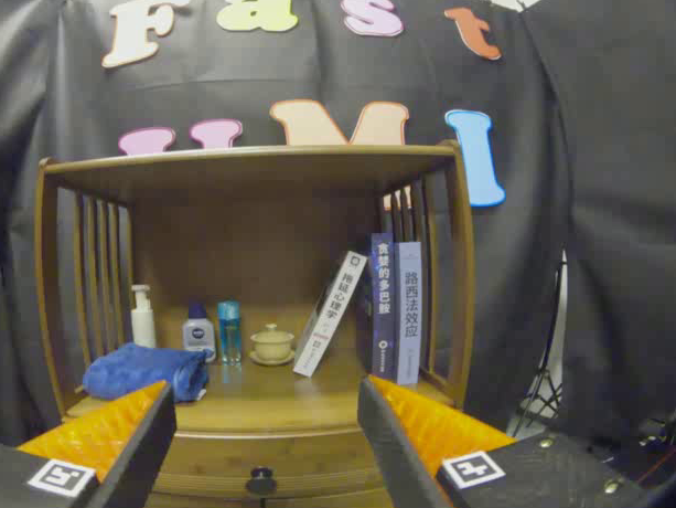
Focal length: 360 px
Input: What's the distance from my viewpoint to the spot at (354, 101)? (Unit: centimetres) Number only.
Output: 87.8
Input: What's the distance from my viewpoint to the countertop at (270, 399)? (Unit: centimetres) Number only.
Output: 49.2
Input: What's the distance from my viewpoint to the spot at (450, 422)? (Unit: centimetres) Number only.
Output: 10.6
Input: What's the distance from my viewpoint to the spot at (73, 456)? (Unit: centimetres) Number only.
Output: 6.3
Input: What's the distance from my viewpoint to the spot at (289, 136)? (Unit: centimetres) Number only.
Output: 82.9
Input: What's the distance from my viewpoint to the spot at (475, 435)? (Unit: centimetres) Number only.
Output: 9.5
Input: From this vantage point, how far off is the spot at (223, 129)? (Unit: centimetres) Number only.
Output: 80.3
